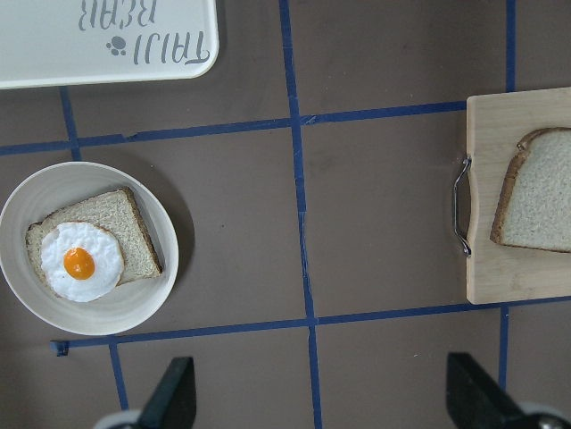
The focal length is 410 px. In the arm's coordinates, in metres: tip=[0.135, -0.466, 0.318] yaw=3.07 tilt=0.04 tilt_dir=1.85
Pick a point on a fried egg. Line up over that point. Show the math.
Fried egg: pixel (82, 258)
Where the gripper would land: (294, 223)
Error right in the image ≈ -0.232 m
Error up in the image ≈ -0.030 m
Image right, in the arm's axes = (cos(yaw), sin(yaw)) = (cos(3.07), sin(3.07)) = (-0.997, 0.072)
Image up, in the arm's axes = (-sin(yaw), cos(yaw)) = (-0.072, -0.997)
Move = error right · image right + error up · image up = -0.232 · (-0.997, 0.072) + (-0.030) · (-0.072, -0.997) = (0.233, 0.013) m
Goal = tip + move = (0.135, -0.466) + (0.233, 0.013) = (0.368, -0.453) m
Length of the move = √(0.233² + 0.013²) = 0.233 m
Lined up to begin with (within 0.02 m)? 0.233 ≥ 0.02, so no
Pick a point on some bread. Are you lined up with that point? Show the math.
Bread: pixel (532, 219)
Where the gripper would land: (294, 223)
Error right in the image ≈ 0.260 m
Error up in the image ≈ 0.003 m
Image right, in the arm's axes = (cos(yaw), sin(yaw)) = (cos(3.07), sin(3.07)) = (-0.997, 0.072)
Image up, in the arm's axes = (-sin(yaw), cos(yaw)) = (-0.072, -0.997)
Move = error right · image right + error up · image up = 0.260 · (-0.997, 0.072) + 0.003 · (-0.072, -0.997) = (-0.259, 0.016) m
Goal = tip + move = (0.135, -0.466) + (-0.259, 0.016) = (-0.124, -0.450) m
Length of the move = √((-0.259)² + 0.016²) = 0.259 m
Lined up (within 0.02 m)? 0.259 ≥ 0.02, so no
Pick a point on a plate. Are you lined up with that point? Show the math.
Plate: pixel (60, 185)
Where the gripper would land: (294, 223)
Error right in the image ≈ -0.254 m
Error up in the image ≈ 0.050 m
Image right, in the arm's axes = (cos(yaw), sin(yaw)) = (cos(3.07), sin(3.07)) = (-0.997, 0.072)
Image up, in the arm's axes = (-sin(yaw), cos(yaw)) = (-0.072, -0.997)
Move = error right · image right + error up · image up = -0.254 · (-0.997, 0.072) + 0.050 · (-0.072, -0.997) = (0.250, -0.068) m
Goal = tip + move = (0.135, -0.466) + (0.250, -0.068) = (0.385, -0.534) m
Length of the move = √(0.250² + (-0.068)²) = 0.259 m
Lined up (within 0.02 m)? 0.259 ≥ 0.02, so no
